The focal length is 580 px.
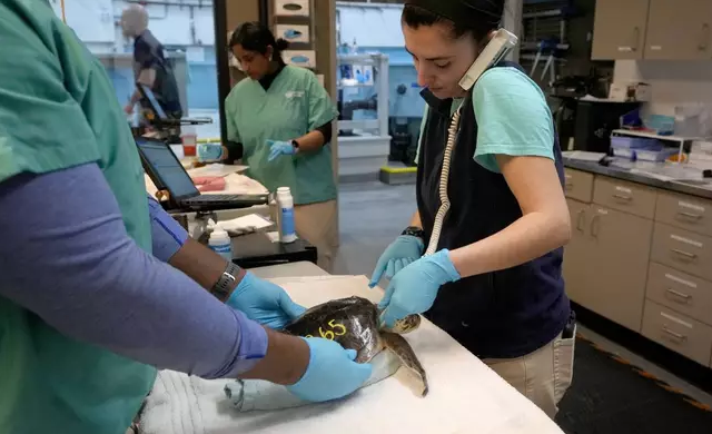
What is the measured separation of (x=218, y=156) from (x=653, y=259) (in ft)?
7.40

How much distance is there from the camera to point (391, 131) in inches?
296

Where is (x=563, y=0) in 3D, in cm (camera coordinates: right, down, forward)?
(143, -150, 402)

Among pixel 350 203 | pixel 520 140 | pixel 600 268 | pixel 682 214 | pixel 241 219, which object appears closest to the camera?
pixel 520 140

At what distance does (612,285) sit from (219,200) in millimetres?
2156

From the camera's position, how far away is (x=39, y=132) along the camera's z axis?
523 mm

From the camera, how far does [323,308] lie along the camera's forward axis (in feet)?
3.91

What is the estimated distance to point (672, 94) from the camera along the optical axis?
3.34 meters

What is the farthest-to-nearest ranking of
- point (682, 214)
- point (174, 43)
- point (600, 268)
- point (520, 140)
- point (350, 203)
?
1. point (350, 203)
2. point (174, 43)
3. point (600, 268)
4. point (682, 214)
5. point (520, 140)

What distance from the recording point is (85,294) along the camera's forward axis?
0.56 metres

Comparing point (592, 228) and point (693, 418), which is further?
point (592, 228)

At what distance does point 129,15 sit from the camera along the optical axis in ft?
13.7

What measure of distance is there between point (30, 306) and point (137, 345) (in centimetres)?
11

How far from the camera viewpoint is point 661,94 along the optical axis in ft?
11.2

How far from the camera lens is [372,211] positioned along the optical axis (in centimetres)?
566

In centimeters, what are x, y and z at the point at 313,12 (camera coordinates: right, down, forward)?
(-30, -145, 412)

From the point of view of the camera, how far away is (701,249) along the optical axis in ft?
8.50

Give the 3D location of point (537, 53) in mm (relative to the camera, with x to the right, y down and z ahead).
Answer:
(1304, -1168, 4172)

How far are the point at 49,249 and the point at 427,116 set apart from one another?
99cm

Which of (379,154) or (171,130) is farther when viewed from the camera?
(379,154)

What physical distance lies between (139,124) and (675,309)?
3.25 metres

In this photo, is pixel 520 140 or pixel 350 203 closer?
pixel 520 140

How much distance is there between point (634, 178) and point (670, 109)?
0.80 metres
